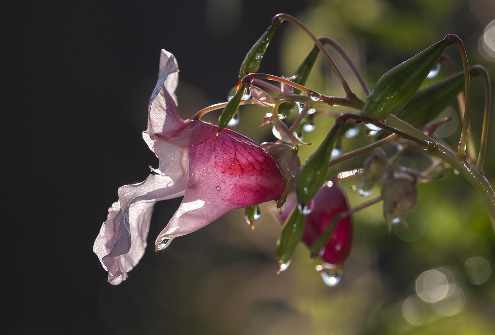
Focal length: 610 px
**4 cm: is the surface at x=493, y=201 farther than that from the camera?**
yes

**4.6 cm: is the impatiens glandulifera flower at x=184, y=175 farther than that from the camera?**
yes

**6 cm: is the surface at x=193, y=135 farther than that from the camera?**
yes

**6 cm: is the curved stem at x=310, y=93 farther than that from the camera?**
yes

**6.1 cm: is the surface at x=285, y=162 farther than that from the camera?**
yes

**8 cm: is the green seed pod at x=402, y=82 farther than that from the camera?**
yes

